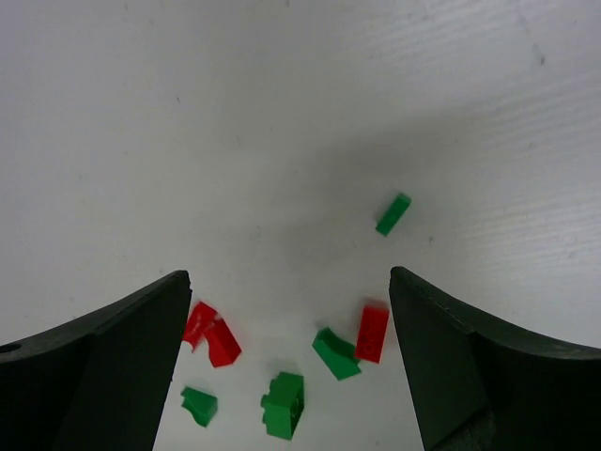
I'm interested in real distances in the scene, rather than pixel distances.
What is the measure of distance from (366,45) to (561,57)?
8.6 cm

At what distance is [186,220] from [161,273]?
56 millimetres

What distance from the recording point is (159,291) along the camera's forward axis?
11.7 cm

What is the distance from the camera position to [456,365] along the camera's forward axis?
0.277 feet

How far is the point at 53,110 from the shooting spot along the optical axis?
260 mm

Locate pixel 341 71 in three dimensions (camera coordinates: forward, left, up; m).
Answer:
(0.191, -0.020, 0.081)

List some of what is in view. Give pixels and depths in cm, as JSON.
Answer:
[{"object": "legos", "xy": [283, 404], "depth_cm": 25.5}]

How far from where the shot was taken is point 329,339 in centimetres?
24.7

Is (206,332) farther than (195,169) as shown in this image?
Yes

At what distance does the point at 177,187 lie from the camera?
251 millimetres

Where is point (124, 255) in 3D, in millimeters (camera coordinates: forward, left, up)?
(290, 140, -21)

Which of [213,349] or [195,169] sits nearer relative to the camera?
[195,169]

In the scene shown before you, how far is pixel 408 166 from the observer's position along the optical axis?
0.649 feet

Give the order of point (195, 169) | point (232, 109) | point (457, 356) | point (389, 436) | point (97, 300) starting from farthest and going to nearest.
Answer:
point (97, 300) → point (389, 436) → point (195, 169) → point (232, 109) → point (457, 356)

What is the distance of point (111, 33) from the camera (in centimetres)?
22.4

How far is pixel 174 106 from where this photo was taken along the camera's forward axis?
9.01 inches

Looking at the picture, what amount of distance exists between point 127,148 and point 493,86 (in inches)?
8.83

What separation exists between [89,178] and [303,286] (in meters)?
0.177
